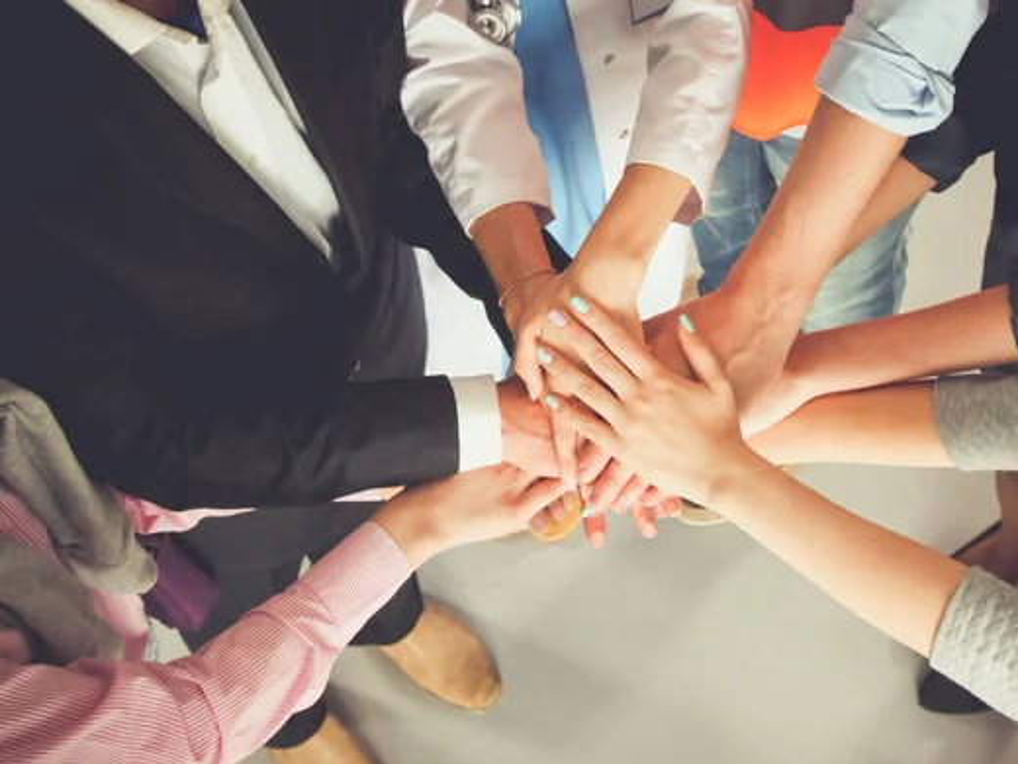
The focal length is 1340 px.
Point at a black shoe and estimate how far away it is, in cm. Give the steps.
Location: (948, 696)
Opposite edges: (919, 686), (987, 710)
Size in pixels = sqrt((987 - 919)**2 + (710 - 686)**2) = 72 px
Real size ~ 10.5 cm
Distance = focal length * real size / size in pixels = 1340 * 10.5 / 72 = 195.4 cm
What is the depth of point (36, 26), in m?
1.218
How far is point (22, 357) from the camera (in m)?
1.278
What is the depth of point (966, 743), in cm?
195.9
